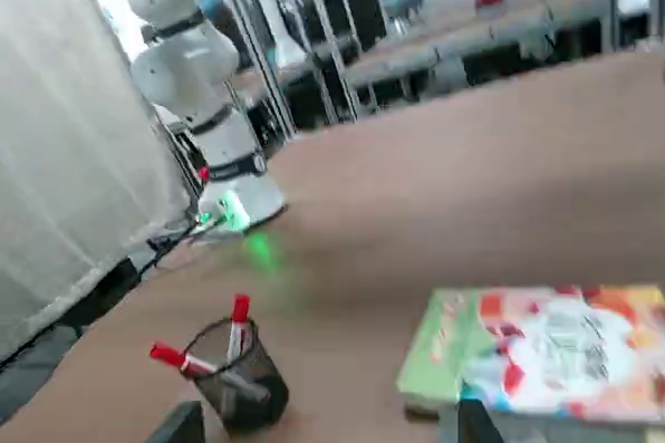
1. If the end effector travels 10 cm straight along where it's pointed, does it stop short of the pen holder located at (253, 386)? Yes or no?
Yes.
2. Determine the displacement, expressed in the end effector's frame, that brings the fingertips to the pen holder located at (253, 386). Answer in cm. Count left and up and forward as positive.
[10.2, -12.2, 28.5]
